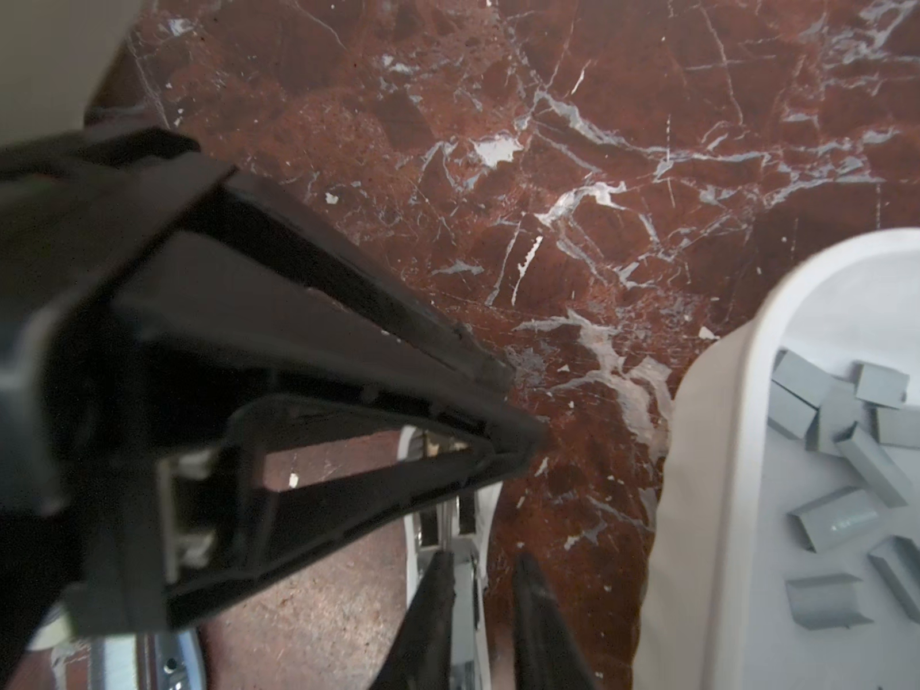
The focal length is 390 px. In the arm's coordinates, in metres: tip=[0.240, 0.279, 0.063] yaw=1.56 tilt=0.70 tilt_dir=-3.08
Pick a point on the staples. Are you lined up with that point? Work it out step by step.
Staples: at (872, 472)
Spot straight below the gripper: (482, 526)
Error right in the image ~ 0.140 m
Error up in the image ~ 0.019 m
Image right, in the arm's axes = (cos(yaw), sin(yaw)) = (cos(1.56), sin(1.56)) = (0.011, 1.000)
Image up, in the arm's axes = (-sin(yaw), cos(yaw)) = (-1.000, 0.011)
Move = error right * image right + error up * image up = 0.140 * (0.011, 1.000) + 0.019 * (-1.000, 0.011) = (-0.017, 0.140) m
Target = tip + move = (0.240, 0.279) + (-0.017, 0.140) = (0.223, 0.419) m
Length of the move = sqrt((-0.017)**2 + 0.140**2) = 0.141 m
Lined up (within 0.02 m)? 0.141 >= 0.02, so no
